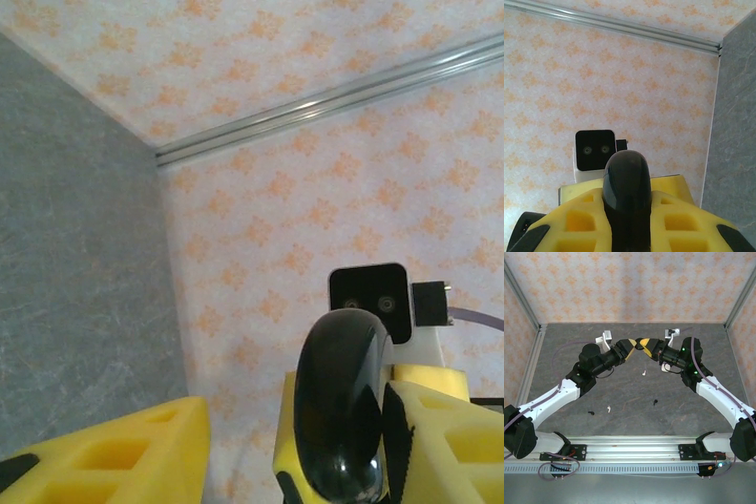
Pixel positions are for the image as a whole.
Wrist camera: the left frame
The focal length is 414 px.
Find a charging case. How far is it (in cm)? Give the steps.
Location: (341, 404)
Edge pixels: (295, 403), (382, 408)
Apparent size = sqrt((382 - 295)^2 + (408 - 403)^2) = 87 px
Actual size: about 2.0 cm
Distance from the camera = focal length * actual size / apparent size = 414 * 2.0 / 87 = 9.5 cm
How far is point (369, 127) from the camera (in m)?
0.749
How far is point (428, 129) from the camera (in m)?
0.724
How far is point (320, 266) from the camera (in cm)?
72.6
